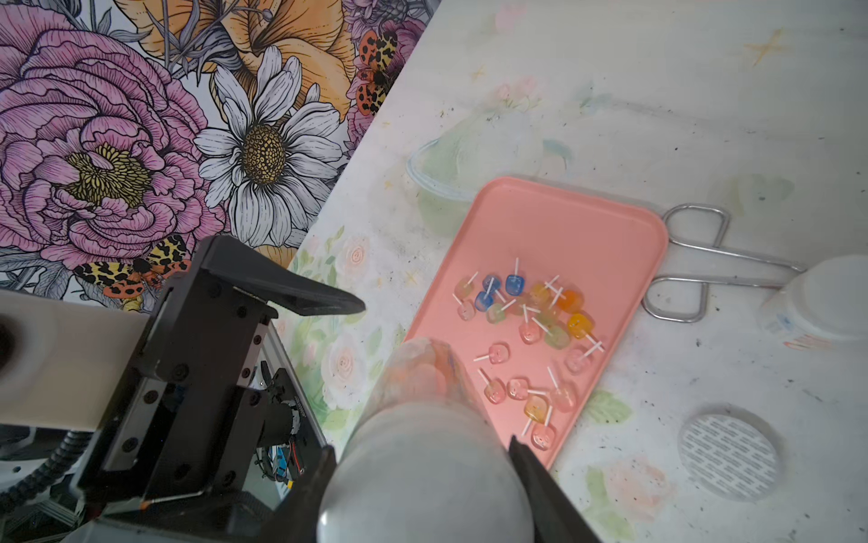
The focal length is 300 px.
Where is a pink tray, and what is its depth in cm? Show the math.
Position in the image: (563, 221)
Endpoints: (445, 257), (616, 348)
Apparent size = √((616 − 445)² + (348 − 257)²) = 194 px
True size ≈ 22.8 cm
Distance from the camera = focal length × true size ÷ apparent size = 300 × 22.8 ÷ 194 = 35.3 cm
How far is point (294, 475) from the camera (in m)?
0.480
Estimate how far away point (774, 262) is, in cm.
24.9
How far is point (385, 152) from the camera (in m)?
0.588
